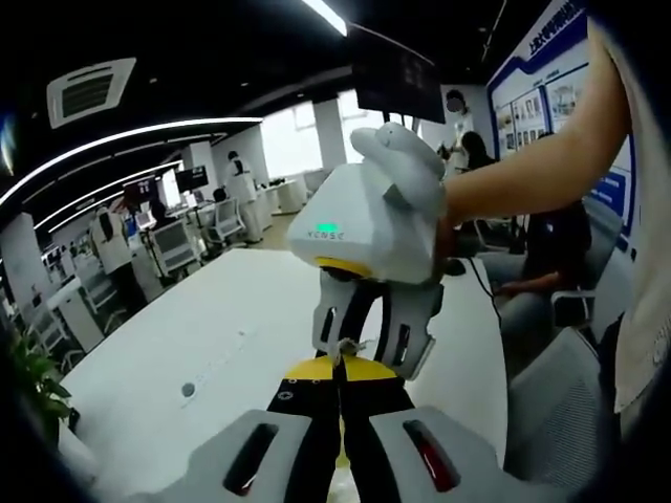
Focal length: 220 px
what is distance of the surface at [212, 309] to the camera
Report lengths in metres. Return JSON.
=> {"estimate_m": 0.62}
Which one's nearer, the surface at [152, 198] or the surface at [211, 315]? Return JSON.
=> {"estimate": "surface at [211, 315]"}
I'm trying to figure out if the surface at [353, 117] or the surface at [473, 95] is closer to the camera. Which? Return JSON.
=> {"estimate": "surface at [473, 95]"}
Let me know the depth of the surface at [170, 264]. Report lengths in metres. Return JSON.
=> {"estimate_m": 2.00}
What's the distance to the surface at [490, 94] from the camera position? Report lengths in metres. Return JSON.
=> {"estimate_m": 2.66}
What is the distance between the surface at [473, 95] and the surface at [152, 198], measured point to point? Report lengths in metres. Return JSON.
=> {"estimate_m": 5.81}
